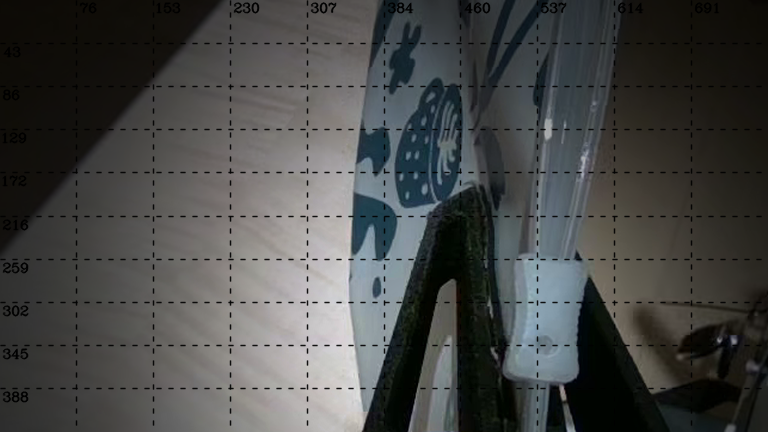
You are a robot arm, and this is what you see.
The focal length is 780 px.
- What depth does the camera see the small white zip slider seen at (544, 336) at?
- 9cm
